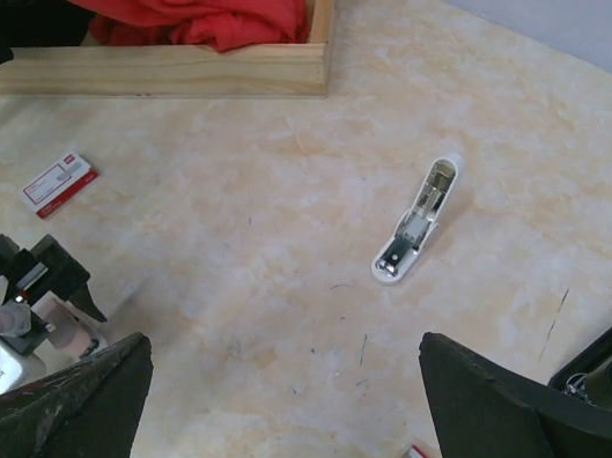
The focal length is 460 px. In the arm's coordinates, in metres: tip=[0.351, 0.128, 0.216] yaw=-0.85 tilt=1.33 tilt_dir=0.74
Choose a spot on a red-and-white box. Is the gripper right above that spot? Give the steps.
Red-and-white box: pixel (67, 176)
Spot straight below the gripper: (315, 430)
Gap right in the image ≈ -0.236 m
Gap up in the image ≈ 0.235 m
Image right, in the arm's axes = (cos(yaw), sin(yaw)) = (cos(-0.85), sin(-0.85)) = (0.660, -0.751)
Image up, in the arm's axes = (-sin(yaw), cos(yaw)) = (0.751, 0.660)
Move = gap right × image right + gap up × image up = -0.236 × (0.660, -0.751) + 0.235 × (0.751, 0.660) = (0.021, 0.332) m
Goal = tip + move = (0.351, 0.128) + (0.021, 0.332) = (0.372, 0.460) m
Distance to move = √(0.021² + 0.332²) = 0.333 m
Lined up (within 0.02 m)? 0.333 ≥ 0.02, so no
